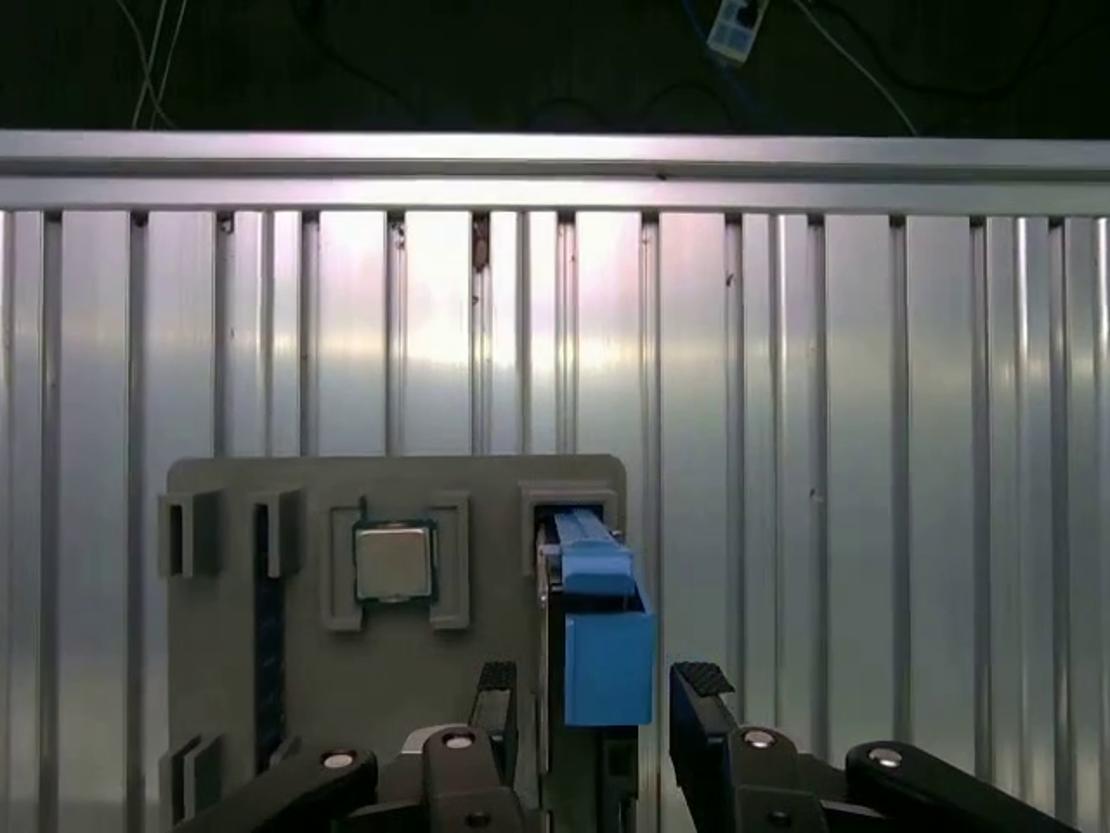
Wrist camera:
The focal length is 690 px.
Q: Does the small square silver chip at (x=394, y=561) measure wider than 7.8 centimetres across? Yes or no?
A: No
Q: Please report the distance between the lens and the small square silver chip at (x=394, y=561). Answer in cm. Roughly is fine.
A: 30 centimetres
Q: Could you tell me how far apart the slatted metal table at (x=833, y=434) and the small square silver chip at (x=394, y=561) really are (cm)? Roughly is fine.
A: 21 centimetres
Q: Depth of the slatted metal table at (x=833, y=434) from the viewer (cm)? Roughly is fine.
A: 32 centimetres
